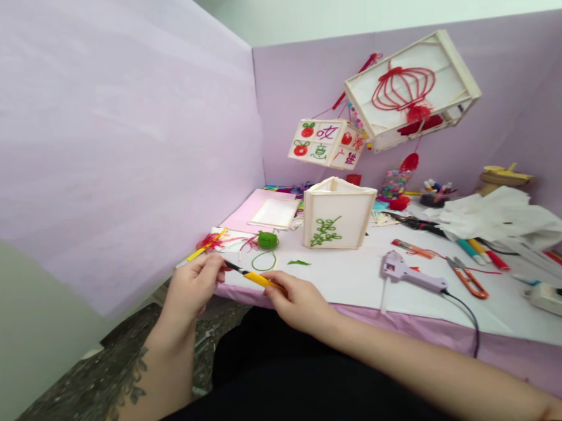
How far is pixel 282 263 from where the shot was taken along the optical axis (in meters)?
0.440

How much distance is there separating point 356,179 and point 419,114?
1.175ft

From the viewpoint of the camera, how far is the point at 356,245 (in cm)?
47.1

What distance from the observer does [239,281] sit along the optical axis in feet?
1.330

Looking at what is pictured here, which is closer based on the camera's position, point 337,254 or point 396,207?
point 337,254

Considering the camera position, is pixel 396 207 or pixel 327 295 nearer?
pixel 327 295

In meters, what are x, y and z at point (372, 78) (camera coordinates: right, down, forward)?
(0.206, -0.399, 0.449)

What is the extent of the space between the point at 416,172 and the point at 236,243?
0.684 meters

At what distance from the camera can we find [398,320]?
31.5 centimetres

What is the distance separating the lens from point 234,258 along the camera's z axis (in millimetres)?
464

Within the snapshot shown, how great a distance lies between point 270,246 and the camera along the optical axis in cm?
47.2

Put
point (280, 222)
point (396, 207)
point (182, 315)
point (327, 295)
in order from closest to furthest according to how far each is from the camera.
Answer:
1. point (182, 315)
2. point (327, 295)
3. point (280, 222)
4. point (396, 207)

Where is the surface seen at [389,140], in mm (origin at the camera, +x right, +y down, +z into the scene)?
(320, -275, 589)

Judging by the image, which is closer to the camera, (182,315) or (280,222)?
(182,315)

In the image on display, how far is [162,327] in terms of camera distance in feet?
0.784

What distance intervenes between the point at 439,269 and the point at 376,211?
0.935 ft

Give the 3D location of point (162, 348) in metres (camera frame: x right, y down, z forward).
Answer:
(-0.137, 0.212, 0.232)

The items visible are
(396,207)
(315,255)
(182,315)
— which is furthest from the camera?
(396,207)

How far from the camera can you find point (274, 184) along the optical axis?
0.913 metres

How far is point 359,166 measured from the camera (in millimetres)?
765

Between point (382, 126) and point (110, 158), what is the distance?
20.43 inches

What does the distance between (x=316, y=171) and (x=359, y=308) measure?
643 mm

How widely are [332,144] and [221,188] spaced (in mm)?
341
